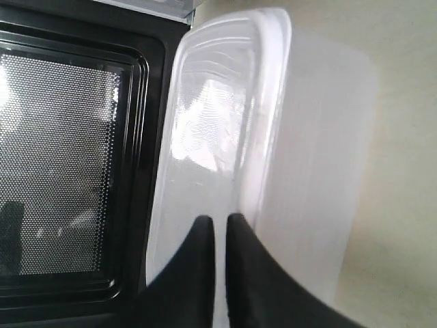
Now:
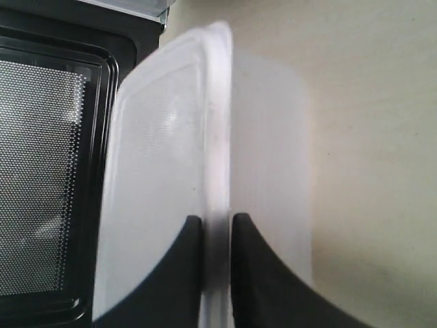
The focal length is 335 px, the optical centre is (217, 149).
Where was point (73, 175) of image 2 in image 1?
[108, 169]
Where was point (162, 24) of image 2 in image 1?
[189, 25]
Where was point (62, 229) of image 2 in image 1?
[98, 219]
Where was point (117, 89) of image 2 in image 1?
[146, 87]
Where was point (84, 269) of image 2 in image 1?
[117, 258]
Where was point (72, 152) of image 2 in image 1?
[106, 148]
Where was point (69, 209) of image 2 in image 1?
[105, 201]
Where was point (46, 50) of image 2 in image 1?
[81, 51]
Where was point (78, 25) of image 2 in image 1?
[110, 27]
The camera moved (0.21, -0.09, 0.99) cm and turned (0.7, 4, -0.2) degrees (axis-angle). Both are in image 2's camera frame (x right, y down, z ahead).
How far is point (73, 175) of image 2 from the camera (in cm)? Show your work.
In image 1: (108, 169)
Lens distortion: small
With the camera's turn undone = (108, 169) rotated by (-0.7, -4, 0.2) degrees = (81, 173)
Disparity in x = 81 - 73 = 8 px, too small to triangulate
Depth by eye ~ 32.6 cm
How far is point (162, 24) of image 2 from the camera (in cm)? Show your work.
In image 1: (189, 25)
Lens distortion: small
With the camera's turn undone = (189, 25) rotated by (-0.7, -4, 0.2) degrees = (166, 28)
Disparity in x = 166 - 162 = 4 px, too small to triangulate
Depth by eye ~ 34.0 cm
